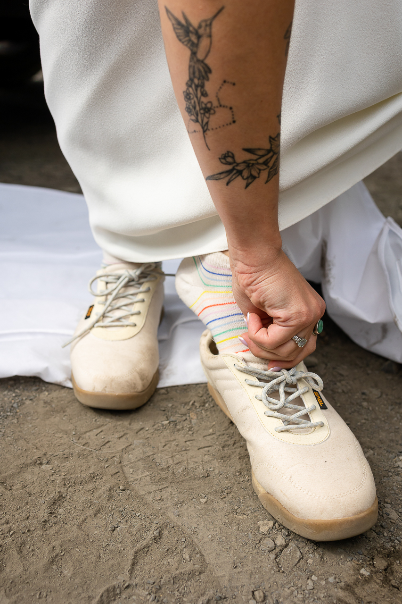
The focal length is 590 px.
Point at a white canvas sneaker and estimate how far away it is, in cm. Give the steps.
Position in the image: (294, 446)
Edge pixels: (207, 330), (359, 532)
Span in the image = sqrt((359 - 207)^2 + (532 - 330)^2) = 253 px
Physical span ≈ 23.3 cm
Depth = focal length * physical span / span in the image = 590 * 23.3 / 253 = 54.3 cm
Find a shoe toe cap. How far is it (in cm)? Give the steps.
Position in the image: (113, 366)
Edge pixels: (71, 364), (157, 368)
Span in the image = sqrt((157 - 71)^2 + (368 - 364)^2) = 86 px
Physical span ≈ 9.6 cm
Depth = focal length * physical span / span in the image = 590 * 9.6 / 86 = 65.9 cm
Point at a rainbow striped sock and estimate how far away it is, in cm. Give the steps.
Position in the image: (212, 297)
Edge pixels: (193, 256), (236, 352)
Span in the image = sqrt((236 - 193)^2 + (352 - 256)^2) = 105 px
Physical span ≈ 11.2 cm
Depth = focal length * physical span / span in the image = 590 * 11.2 / 105 = 62.9 cm
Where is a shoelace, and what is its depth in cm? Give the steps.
Position in the image: (118, 296)
Edge pixels: (63, 347), (152, 262)
Span in the image = sqrt((152 - 63)^2 + (347 - 262)^2) = 123 px
Physical span ≈ 15.0 cm
Depth = focal length * physical span / span in the image = 590 * 15.0 / 123 = 72.0 cm
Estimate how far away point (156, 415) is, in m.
0.666
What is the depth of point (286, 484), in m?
0.523
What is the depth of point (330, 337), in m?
0.816
